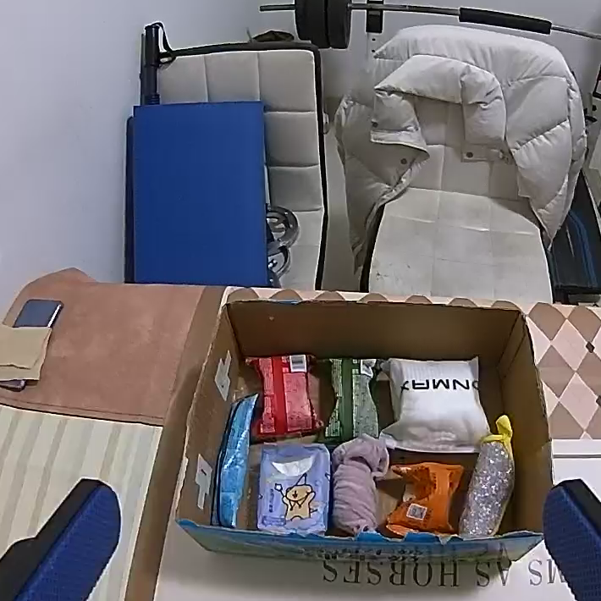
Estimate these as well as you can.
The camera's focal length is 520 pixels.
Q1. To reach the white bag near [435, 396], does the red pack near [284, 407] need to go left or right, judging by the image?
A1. Right.

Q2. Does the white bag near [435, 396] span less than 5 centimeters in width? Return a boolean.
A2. False

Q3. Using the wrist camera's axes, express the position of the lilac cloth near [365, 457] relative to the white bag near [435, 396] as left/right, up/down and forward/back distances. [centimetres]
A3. Left: 7.5 centimeters, then down: 5.8 centimeters, then back: 2.3 centimeters.

